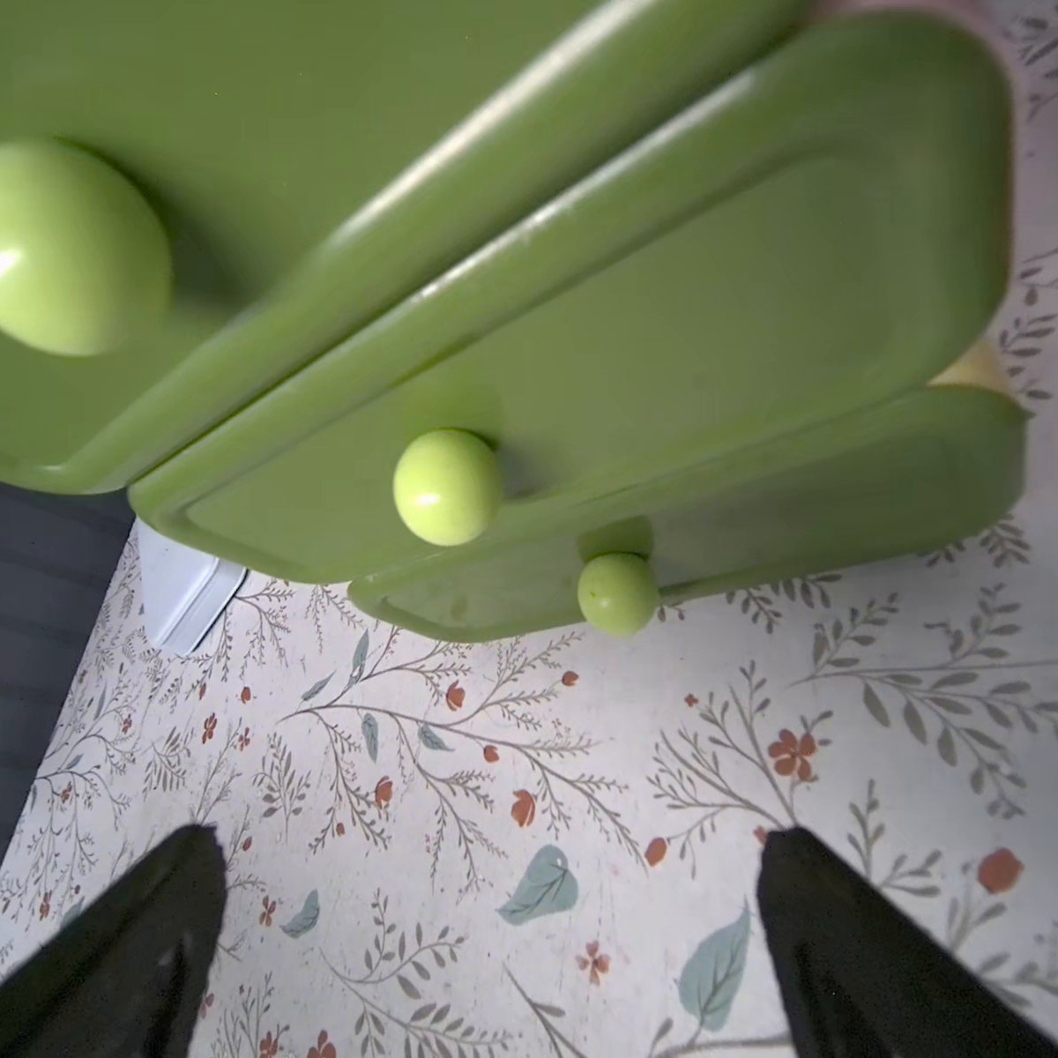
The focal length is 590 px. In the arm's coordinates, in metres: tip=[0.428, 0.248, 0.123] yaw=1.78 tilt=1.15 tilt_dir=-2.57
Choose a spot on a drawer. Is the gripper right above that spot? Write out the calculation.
Drawer: at (761, 277)
Going straight down, the gripper lands at: (741, 883)
Gap right in the picture ~ 0.061 m
Gap up in the picture ~ 0.068 m
Picture right, in the arm's axes = (cos(yaw), sin(yaw)) = (cos(1.78), sin(1.78)) = (-0.208, 0.978)
Picture up, in the arm's axes = (-sin(yaw), cos(yaw)) = (-0.978, -0.208)
Move = gap right * picture right + gap up * picture up = 0.061 * (-0.208, 0.978) + 0.068 * (-0.978, -0.208) = (-0.079, 0.046) m
Goal = tip + move = (0.428, 0.248) + (-0.079, 0.046) = (0.349, 0.294) m
Length of the move = sqrt((-0.079)**2 + 0.046**2) = 0.091 m
Lined up (within 0.02 m)? 0.091 >= 0.02, so no
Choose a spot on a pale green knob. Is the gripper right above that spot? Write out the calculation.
Pale green knob: at (55, 248)
Going straight down, the gripper lands at: (741, 883)
Gap right in the picture ~ -0.001 m
Gap up in the picture ~ 0.054 m
Picture right, in the arm's axes = (cos(yaw), sin(yaw)) = (cos(1.78), sin(1.78)) = (-0.208, 0.978)
Picture up, in the arm's axes = (-sin(yaw), cos(yaw)) = (-0.978, -0.208)
Move = gap right * picture right + gap up * picture up = -0.001 * (-0.208, 0.978) + 0.054 * (-0.978, -0.208) = (-0.053, -0.012) m
Goal = tip + move = (0.428, 0.248) + (-0.053, -0.012) = (0.375, 0.236) m
Length of the move = sqrt((-0.053)**2 + (-0.012)**2) = 0.054 m
Lined up (within 0.02 m)? 0.054 >= 0.02, so no
